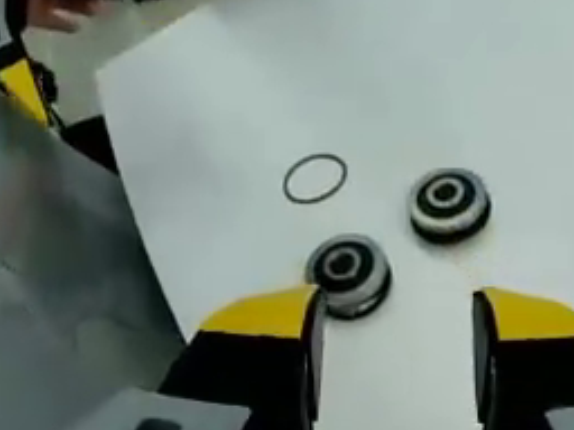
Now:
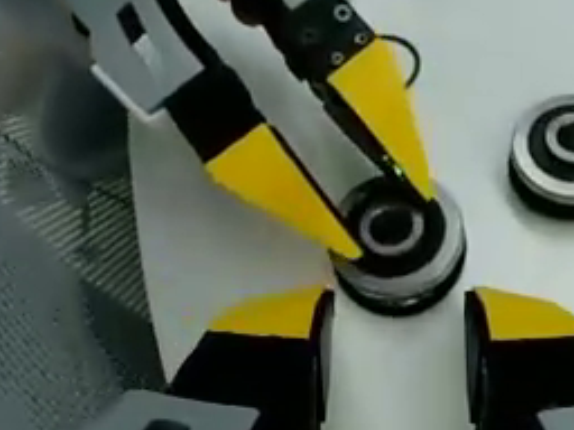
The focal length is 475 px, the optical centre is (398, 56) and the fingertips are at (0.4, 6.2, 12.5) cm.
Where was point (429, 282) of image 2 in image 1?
[366, 294]
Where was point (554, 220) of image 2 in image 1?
[440, 244]
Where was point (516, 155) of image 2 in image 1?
[412, 209]
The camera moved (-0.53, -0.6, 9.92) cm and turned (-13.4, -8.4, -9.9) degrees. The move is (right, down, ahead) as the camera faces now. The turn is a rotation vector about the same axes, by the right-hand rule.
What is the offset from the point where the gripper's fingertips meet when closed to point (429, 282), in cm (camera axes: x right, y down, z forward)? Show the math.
In image 1: (366, 294)
Lens distortion: too large to triangulate
Depth ~ 12.3 cm
Right of the camera ~ 0.9 cm
Down from the camera ~ 6.4 cm
Offset = (right, down, depth) - fingertips = (0.9, 6.4, 12.3) - (0.4, 6.2, 12.5) = (0.5, 0.2, -0.2) cm
Between the fingers? yes
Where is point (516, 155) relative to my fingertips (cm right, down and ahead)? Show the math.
In image 1: (412, 209)
Lens distortion: too large to triangulate
Depth ~ 14.6 cm
Right of the camera ~ 3.8 cm
Down from the camera ~ 3.2 cm
Offset = (right, down, depth) - fingertips = (3.8, 3.2, 14.6) - (0.4, 6.2, 12.5) = (3.4, -3.0, 2.1) cm
Between the fingers? no
